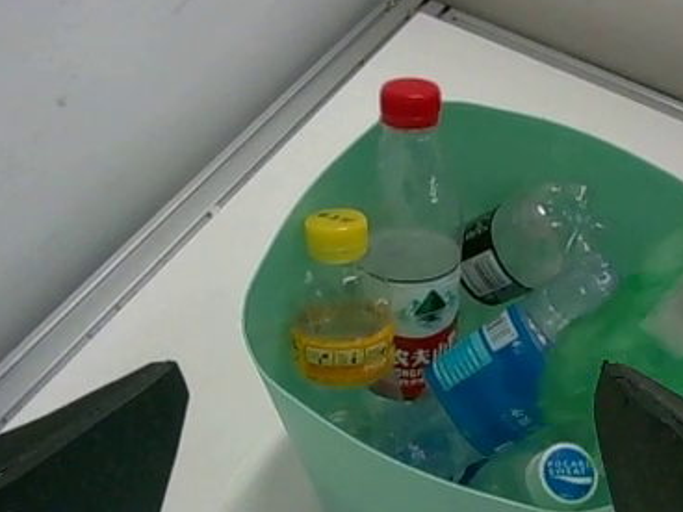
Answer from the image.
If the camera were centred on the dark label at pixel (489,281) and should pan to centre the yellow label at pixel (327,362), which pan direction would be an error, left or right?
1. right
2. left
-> 1
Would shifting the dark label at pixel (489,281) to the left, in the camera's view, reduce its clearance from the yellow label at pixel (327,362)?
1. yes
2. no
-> 1
